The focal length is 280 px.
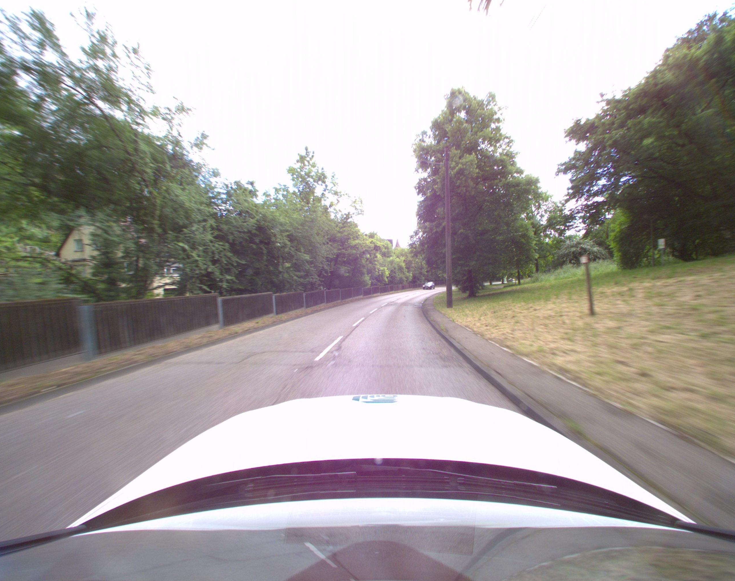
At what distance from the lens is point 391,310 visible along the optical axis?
19.3 m

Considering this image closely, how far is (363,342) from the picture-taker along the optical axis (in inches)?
317

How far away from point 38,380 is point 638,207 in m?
31.1

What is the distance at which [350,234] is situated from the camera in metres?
24.7

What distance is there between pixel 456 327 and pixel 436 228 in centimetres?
1374

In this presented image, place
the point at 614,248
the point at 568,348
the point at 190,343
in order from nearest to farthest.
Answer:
the point at 568,348 < the point at 190,343 < the point at 614,248

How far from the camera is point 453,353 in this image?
21.4 feet

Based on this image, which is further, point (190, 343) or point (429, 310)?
point (429, 310)

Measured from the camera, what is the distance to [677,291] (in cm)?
782

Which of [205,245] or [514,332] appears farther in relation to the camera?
[205,245]

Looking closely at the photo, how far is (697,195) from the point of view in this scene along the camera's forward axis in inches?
658

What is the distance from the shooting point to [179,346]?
6944 mm

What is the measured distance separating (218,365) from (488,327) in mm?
7564

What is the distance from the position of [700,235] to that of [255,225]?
27.8 m

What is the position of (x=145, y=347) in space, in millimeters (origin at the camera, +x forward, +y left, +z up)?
(6340, 4998, -1272)

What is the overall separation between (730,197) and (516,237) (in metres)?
10.5

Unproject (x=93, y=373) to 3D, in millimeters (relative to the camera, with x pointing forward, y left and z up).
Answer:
(4843, 4703, -1404)

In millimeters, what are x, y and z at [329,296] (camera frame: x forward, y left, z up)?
(21842, 3005, -435)

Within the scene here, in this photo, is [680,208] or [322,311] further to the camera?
[680,208]

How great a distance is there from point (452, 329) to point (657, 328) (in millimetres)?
5088

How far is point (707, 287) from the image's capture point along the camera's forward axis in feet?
24.1

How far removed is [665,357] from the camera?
4.31 meters

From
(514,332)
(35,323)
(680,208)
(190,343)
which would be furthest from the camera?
(680,208)
